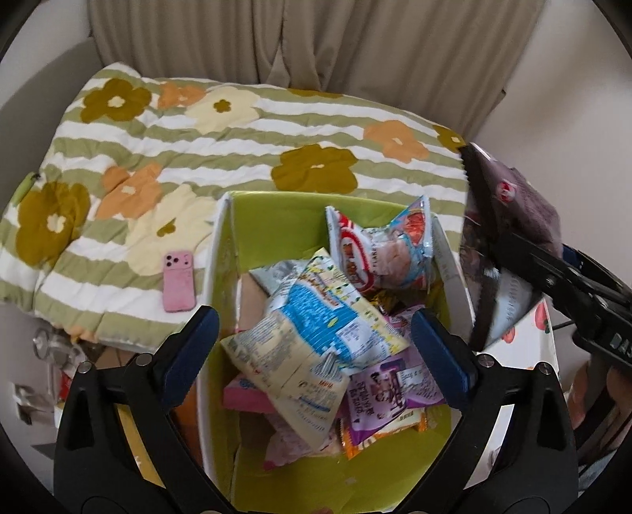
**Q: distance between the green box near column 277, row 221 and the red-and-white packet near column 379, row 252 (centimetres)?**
11.2

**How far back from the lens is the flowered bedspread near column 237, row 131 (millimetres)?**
725

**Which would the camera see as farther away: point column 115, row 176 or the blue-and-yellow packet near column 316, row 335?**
point column 115, row 176

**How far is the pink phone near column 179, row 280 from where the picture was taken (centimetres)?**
45.7

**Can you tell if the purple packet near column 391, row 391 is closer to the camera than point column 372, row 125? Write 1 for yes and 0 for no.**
1

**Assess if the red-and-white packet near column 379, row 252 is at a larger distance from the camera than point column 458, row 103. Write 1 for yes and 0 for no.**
0

